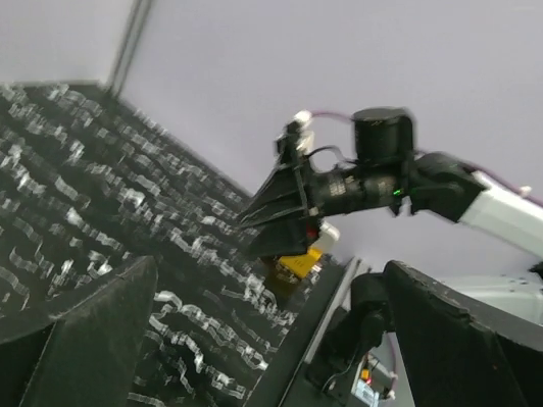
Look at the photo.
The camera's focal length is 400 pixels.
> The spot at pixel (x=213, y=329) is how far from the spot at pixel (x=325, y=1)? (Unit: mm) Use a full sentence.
Measured point to point, the spot at pixel (x=325, y=1) and the spot at pixel (x=213, y=329) are 639 mm apart.
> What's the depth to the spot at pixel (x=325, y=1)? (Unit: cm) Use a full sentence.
The spot at pixel (x=325, y=1) is at a depth of 77.7 cm.
